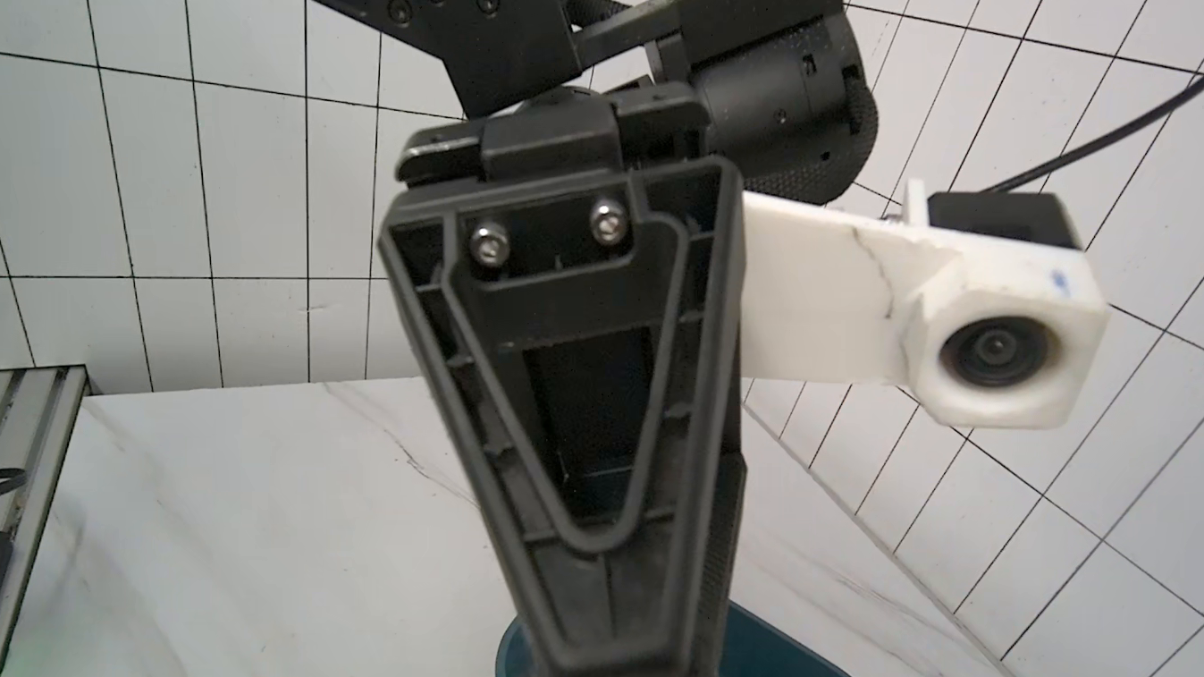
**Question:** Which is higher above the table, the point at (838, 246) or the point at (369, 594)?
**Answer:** The point at (838, 246).

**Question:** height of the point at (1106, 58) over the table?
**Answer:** 459 millimetres.

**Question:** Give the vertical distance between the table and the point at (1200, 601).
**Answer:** 149 millimetres.

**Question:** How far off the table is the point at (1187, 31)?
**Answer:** 482 millimetres.

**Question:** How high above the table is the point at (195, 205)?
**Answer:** 163 millimetres.

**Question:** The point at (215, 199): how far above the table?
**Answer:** 170 millimetres.

